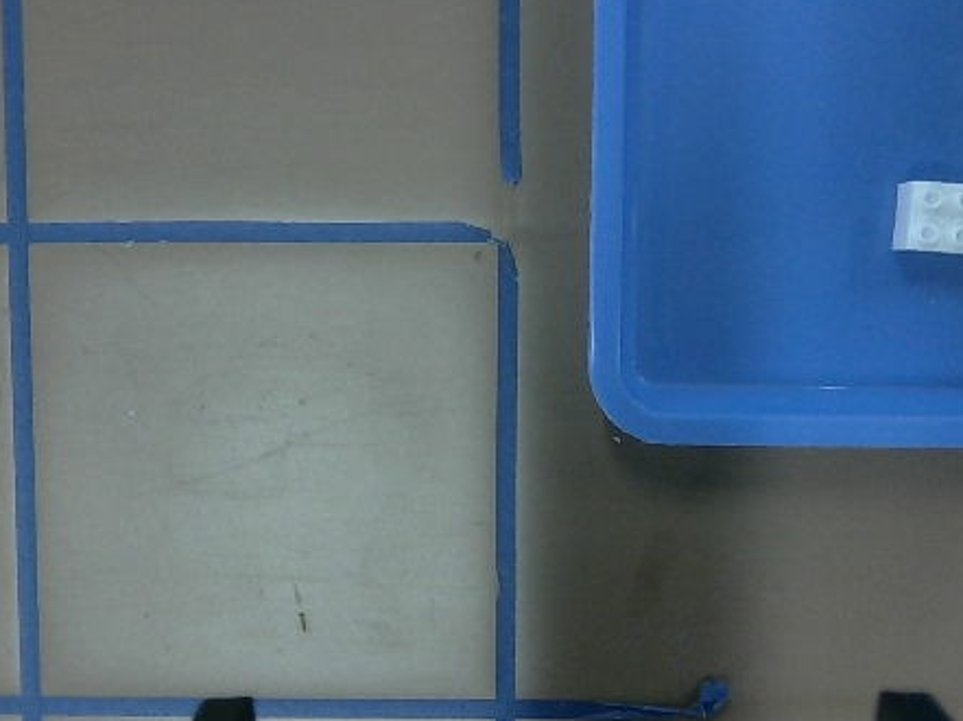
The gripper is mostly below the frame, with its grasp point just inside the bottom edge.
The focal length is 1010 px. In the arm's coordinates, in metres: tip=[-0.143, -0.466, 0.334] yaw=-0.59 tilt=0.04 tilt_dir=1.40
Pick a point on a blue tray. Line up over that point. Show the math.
Blue tray: at (828, 31)
Going straight down, the gripper lands at: (528, 407)
Offset right in the image: about 0.146 m
Offset up in the image: about 0.182 m
Image right, in the arm's axes = (cos(yaw), sin(yaw)) = (cos(-0.59), sin(-0.59)) = (0.831, -0.556)
Image up, in the arm's axes = (-sin(yaw), cos(yaw)) = (0.556, 0.831)
Move = offset right * image right + offset up * image up = 0.146 * (0.831, -0.556) + 0.182 * (0.556, 0.831) = (0.223, 0.070) m
New position = tip + move = (-0.143, -0.466) + (0.223, 0.070) = (0.080, -0.396) m
Distance to move = sqrt(0.223^2 + 0.070^2) = 0.234 m
Already lined up (within 0.02 m)? 0.234 >= 0.02, so no
